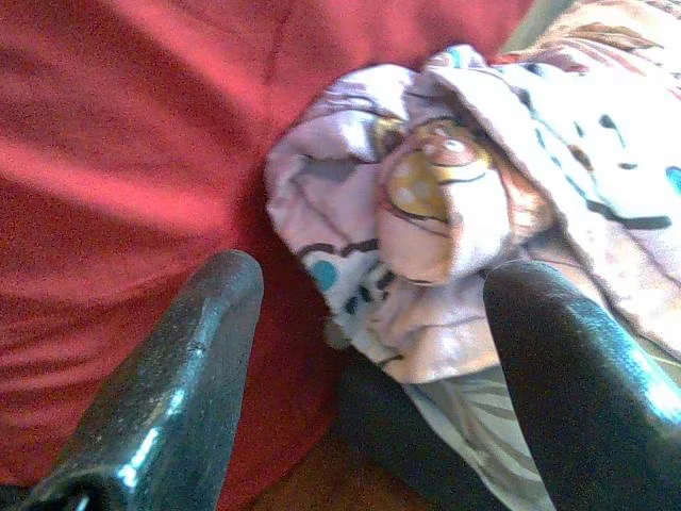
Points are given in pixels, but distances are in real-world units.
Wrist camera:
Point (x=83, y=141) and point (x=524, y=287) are 21 cm apart.
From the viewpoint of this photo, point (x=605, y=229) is 34 cm away.
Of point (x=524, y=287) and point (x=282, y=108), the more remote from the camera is point (x=282, y=108).
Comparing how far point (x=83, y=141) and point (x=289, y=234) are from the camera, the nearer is point (x=83, y=141).
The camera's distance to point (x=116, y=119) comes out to 22 cm.
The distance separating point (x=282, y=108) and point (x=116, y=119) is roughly 16 cm.
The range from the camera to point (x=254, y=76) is 29 cm.
